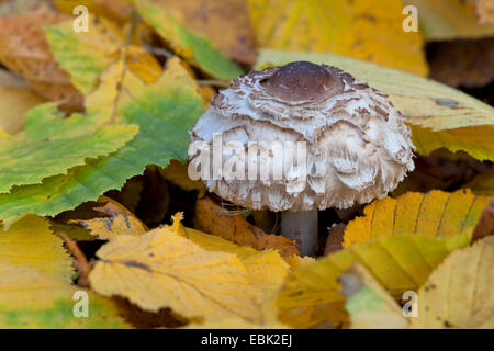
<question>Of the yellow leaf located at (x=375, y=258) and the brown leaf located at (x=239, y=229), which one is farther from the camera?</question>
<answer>The more distant is the brown leaf.</answer>
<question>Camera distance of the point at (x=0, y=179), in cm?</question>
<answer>I'd say 32.2 centimetres.</answer>
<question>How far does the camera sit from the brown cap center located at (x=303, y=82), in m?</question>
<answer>Approximately 0.307 metres.</answer>
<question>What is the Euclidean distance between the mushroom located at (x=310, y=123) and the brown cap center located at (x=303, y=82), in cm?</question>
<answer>Looks like 1.8 centimetres.</answer>
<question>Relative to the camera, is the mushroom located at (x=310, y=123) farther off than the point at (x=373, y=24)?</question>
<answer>No</answer>
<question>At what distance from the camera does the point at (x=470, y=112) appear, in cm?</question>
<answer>Roughly 34.2 centimetres from the viewpoint.</answer>
